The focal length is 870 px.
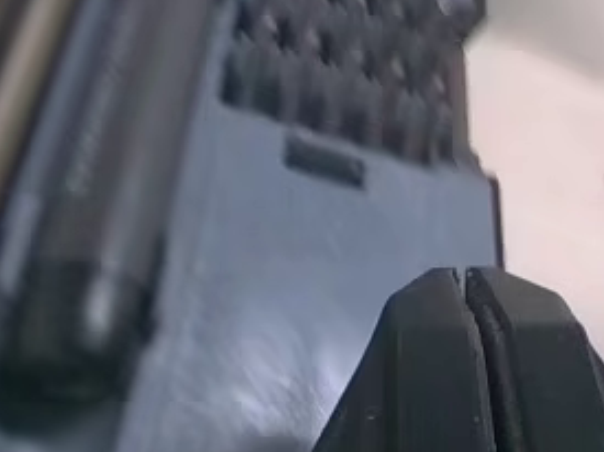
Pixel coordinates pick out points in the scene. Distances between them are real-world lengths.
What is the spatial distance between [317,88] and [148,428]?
0.232 feet

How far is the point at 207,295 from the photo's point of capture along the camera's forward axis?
0.413 ft

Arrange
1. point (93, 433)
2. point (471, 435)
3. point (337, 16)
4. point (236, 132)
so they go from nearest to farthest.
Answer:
point (471, 435)
point (93, 433)
point (236, 132)
point (337, 16)

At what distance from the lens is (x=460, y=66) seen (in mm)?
180

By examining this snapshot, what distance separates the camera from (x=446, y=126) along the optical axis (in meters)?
0.166

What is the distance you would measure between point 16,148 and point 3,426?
4.3 cm

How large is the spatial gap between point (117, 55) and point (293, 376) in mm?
57

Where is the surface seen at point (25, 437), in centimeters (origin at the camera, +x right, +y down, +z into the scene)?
(-3.3, 2.5, 10.6)

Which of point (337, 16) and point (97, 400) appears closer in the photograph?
point (97, 400)

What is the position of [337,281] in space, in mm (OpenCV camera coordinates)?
(6, 9, 136)

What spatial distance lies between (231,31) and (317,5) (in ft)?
0.069

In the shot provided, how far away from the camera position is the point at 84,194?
11.9 centimetres

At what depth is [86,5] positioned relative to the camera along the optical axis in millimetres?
146

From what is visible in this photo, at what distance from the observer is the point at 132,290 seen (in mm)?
113

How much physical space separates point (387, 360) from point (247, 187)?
71 mm

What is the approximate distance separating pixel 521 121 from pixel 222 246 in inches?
3.71

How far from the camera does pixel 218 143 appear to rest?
0.142 m

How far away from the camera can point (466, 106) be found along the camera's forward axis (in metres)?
0.174

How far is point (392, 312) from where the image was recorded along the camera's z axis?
80 mm

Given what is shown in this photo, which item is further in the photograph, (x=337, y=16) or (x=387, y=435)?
(x=337, y=16)

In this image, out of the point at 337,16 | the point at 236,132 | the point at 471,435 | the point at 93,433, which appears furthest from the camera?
the point at 337,16

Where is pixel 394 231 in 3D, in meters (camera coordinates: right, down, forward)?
(0.016, 0.001, 0.146)

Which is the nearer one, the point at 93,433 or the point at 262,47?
the point at 93,433
